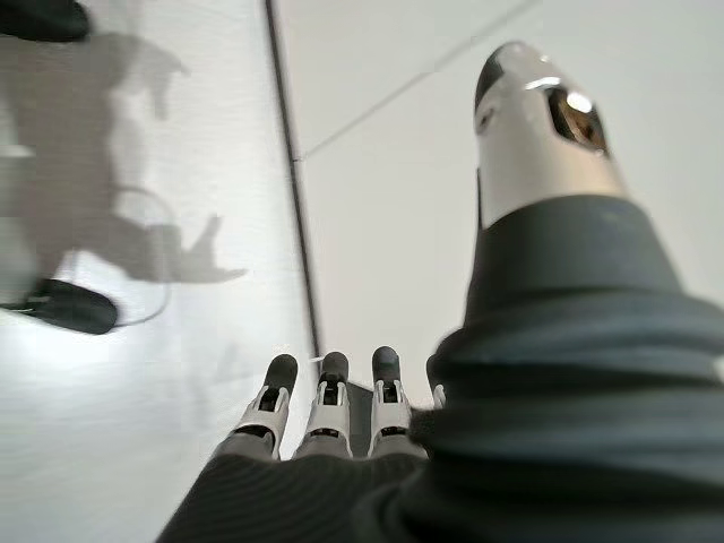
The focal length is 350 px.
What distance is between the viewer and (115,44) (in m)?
0.467

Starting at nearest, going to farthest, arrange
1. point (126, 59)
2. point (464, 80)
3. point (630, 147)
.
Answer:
point (630, 147) → point (464, 80) → point (126, 59)

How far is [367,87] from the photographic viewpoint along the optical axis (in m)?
0.429

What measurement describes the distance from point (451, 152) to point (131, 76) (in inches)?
17.88

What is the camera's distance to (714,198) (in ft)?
0.682

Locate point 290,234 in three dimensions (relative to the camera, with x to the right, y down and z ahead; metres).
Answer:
(-0.113, -0.071, 0.598)

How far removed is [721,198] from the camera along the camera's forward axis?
0.205 meters

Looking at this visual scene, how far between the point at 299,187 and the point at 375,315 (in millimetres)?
263

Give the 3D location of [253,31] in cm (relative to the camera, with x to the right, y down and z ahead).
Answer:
(-16.8, -40.6, 57.2)

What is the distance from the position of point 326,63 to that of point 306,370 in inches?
19.08

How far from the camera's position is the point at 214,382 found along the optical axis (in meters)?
0.543

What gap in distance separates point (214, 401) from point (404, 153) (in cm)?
46.3

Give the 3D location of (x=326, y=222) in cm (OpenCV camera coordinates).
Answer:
(-4.4, -8.2, 52.8)

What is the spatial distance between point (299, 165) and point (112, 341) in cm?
37.6

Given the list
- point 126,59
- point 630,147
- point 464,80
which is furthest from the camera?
point 126,59

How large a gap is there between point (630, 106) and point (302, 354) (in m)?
0.539

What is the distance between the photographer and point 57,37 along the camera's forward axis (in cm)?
43.0

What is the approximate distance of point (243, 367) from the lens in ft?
1.855

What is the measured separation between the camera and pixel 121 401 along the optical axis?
1.580ft

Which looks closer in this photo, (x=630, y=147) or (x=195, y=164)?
(x=630, y=147)

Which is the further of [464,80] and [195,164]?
[195,164]

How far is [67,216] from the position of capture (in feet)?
1.454

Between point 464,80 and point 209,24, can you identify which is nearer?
point 464,80
